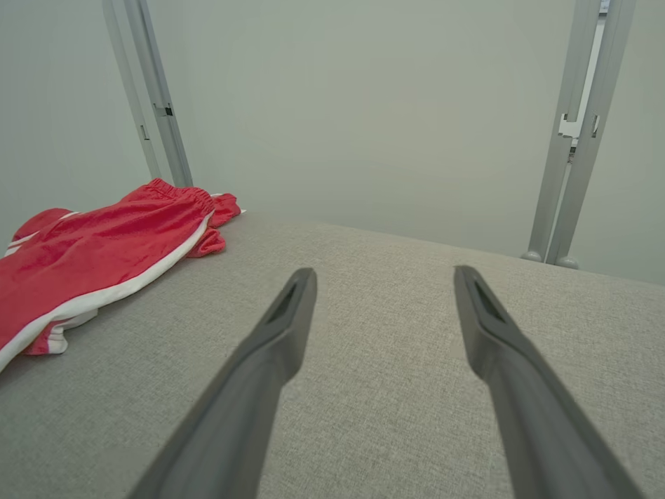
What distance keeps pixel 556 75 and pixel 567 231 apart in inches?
10.88

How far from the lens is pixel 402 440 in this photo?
207 millimetres

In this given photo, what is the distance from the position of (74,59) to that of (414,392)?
0.94 m

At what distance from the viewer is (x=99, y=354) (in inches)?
12.33

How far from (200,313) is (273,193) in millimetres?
647

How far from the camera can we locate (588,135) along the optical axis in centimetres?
52.7

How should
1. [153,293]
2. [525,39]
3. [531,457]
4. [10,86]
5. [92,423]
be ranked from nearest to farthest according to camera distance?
1. [531,457]
2. [92,423]
3. [153,293]
4. [525,39]
5. [10,86]

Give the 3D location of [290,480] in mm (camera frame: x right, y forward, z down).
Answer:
(-23, 198, 131)

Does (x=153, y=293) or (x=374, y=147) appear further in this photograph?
(x=374, y=147)

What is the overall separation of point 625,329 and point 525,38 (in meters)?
0.49

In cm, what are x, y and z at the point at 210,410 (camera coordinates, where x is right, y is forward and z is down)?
(-2.2, 6.6, 3.0)

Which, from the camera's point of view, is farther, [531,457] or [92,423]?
[92,423]

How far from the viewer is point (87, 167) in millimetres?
826

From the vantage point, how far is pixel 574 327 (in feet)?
0.89

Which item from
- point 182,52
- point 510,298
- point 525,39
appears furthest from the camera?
point 182,52

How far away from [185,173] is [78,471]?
3.245 ft

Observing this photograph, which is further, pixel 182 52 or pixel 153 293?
pixel 182 52

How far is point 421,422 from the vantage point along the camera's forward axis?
21.4 cm

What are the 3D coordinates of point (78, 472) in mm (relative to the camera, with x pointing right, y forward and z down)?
(-158, 225, 139)

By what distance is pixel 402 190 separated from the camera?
2.457ft

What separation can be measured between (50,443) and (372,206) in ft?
2.21

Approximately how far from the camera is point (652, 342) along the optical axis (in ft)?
0.81

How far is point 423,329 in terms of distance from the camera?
0.943 feet
